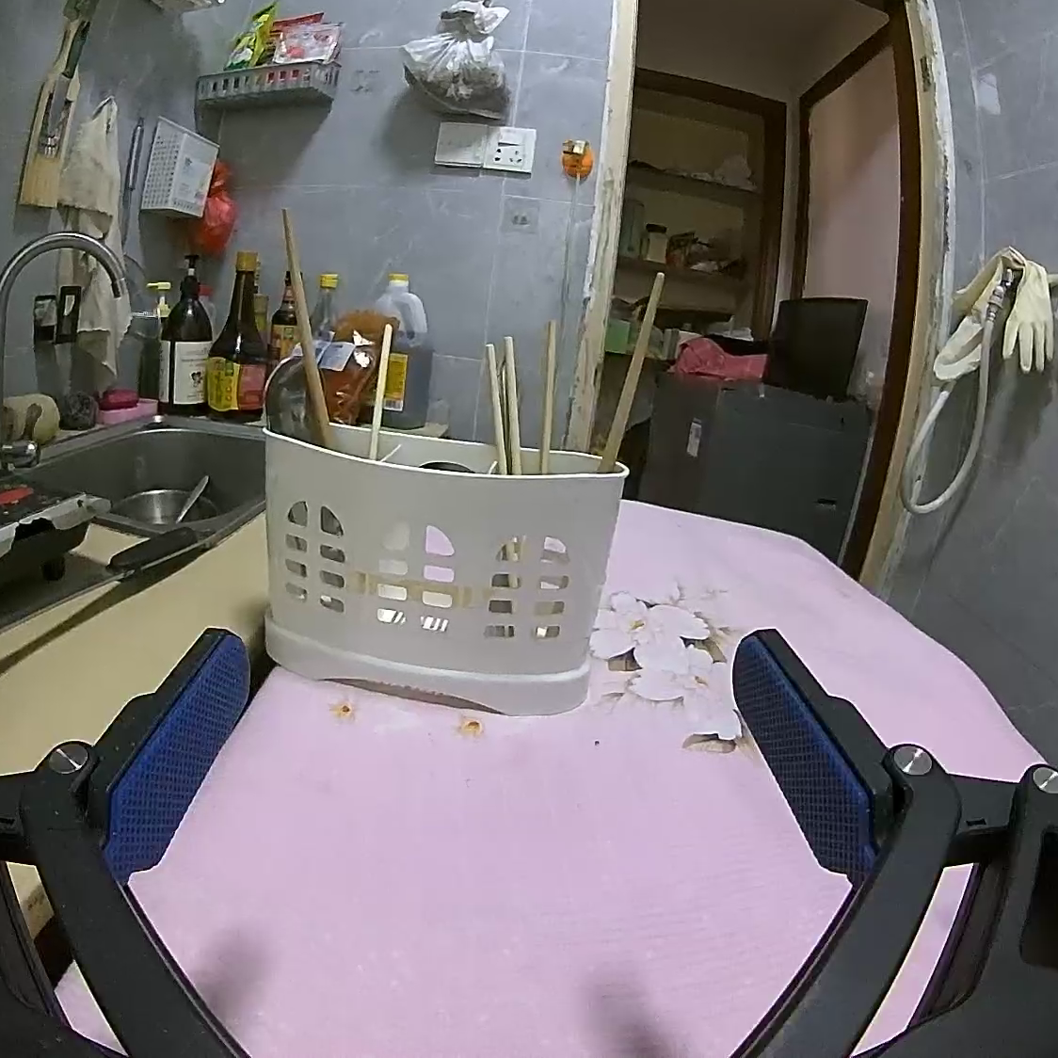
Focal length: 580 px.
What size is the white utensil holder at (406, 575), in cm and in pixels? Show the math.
Actual size ~ 17.2 cm
Edge pixels: (269, 551), (599, 590)
Size in pixels = sqrt((599 - 269)**2 + (590 - 551)**2) = 332 px
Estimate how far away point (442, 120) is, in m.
0.893
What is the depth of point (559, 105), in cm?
87.7
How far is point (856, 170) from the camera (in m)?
1.391
